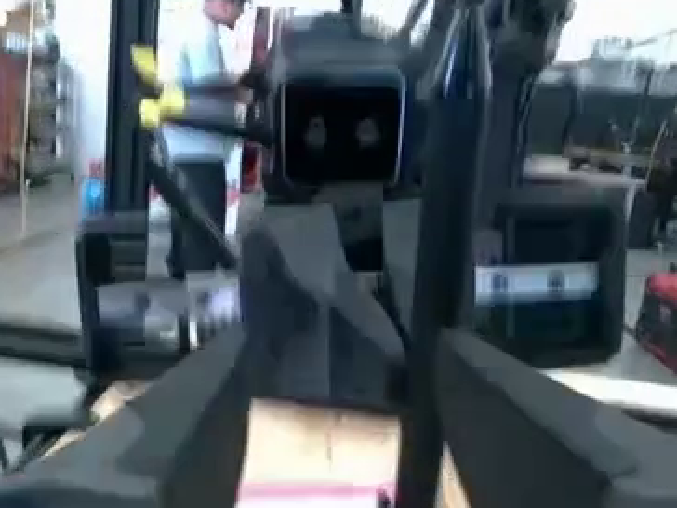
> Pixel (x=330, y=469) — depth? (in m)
0.50 m
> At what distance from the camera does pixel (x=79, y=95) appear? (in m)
4.62 m
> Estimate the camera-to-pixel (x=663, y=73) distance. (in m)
4.55 m
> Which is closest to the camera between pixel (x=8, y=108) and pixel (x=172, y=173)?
pixel (x=172, y=173)
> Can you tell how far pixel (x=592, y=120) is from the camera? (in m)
4.65 m
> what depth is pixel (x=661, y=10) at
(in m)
4.48 m
